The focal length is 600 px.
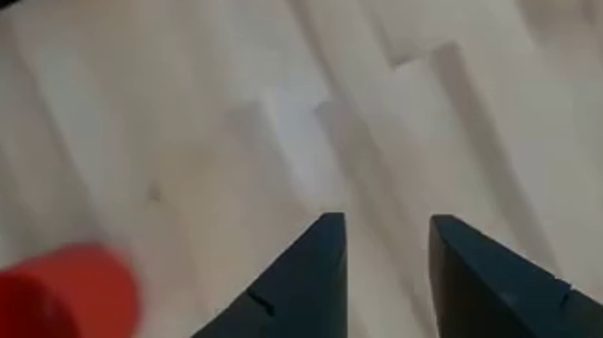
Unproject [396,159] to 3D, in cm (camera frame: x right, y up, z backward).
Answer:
(6.3, 0.6, -38.9)

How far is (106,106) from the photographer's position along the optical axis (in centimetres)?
41.6

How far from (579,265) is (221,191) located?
239 mm

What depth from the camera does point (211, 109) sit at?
405 millimetres

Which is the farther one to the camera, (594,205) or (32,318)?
(32,318)

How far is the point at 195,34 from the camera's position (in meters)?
0.403

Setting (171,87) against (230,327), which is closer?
(230,327)

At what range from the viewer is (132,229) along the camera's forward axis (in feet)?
1.378

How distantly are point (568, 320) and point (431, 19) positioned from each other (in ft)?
1.098

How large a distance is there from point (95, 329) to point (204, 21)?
202mm

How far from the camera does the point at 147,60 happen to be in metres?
0.409

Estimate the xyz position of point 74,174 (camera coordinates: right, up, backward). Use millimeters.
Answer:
(-154, -3, -423)

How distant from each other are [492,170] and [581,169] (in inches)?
2.21

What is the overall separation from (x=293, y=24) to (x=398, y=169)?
117 mm

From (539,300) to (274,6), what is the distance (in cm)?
34.7

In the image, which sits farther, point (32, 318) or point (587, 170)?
point (32, 318)

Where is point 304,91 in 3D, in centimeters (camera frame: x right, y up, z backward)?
(0.2, 5.1, -39.4)

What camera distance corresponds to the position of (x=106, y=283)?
0.380 metres

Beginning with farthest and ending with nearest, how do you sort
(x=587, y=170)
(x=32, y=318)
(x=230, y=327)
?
(x=32, y=318) > (x=587, y=170) > (x=230, y=327)

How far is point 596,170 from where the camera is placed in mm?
370

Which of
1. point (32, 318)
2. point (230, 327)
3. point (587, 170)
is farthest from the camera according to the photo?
point (32, 318)

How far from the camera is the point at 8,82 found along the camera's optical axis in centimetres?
42.6

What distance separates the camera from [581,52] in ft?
1.198
